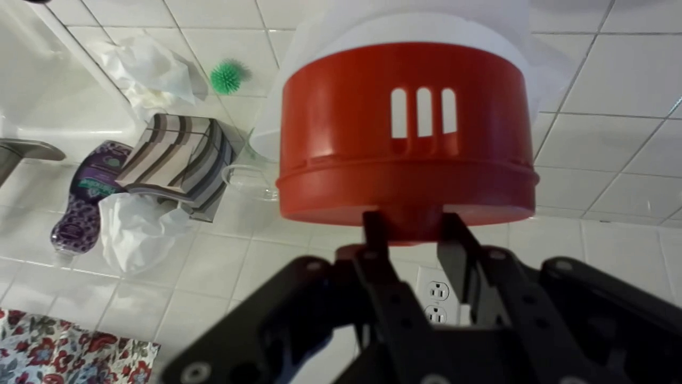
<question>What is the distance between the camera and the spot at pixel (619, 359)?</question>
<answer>~4.1 inches</answer>
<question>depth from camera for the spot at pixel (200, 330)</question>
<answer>~26.0 inches</answer>
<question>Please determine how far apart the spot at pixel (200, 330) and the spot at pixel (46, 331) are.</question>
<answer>~9.2 inches</answer>
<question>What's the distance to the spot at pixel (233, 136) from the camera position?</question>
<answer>~25.7 inches</answer>
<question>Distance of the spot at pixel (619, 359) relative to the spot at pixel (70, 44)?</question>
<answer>~26.3 inches</answer>
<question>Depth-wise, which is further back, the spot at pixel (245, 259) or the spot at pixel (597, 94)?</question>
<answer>the spot at pixel (245, 259)</answer>
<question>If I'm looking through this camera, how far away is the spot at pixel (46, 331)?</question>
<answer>~24.5 inches</answer>
